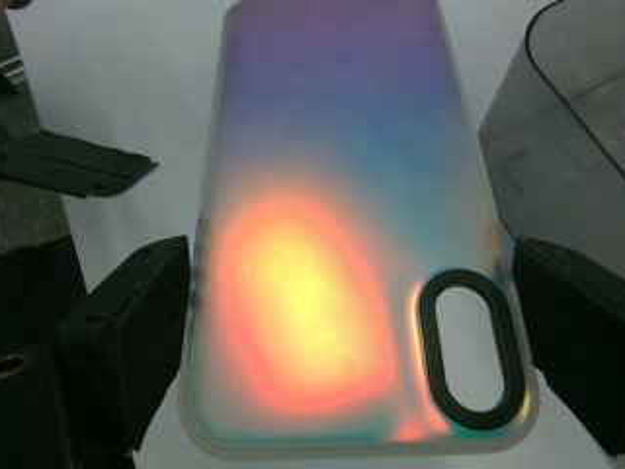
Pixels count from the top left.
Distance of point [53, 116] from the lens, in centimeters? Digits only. 28.7
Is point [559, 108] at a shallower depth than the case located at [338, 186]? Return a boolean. false
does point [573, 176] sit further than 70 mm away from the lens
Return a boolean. true
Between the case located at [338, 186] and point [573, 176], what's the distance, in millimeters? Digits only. 116
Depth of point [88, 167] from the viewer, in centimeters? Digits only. 13.0
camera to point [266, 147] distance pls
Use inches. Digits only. 4.0
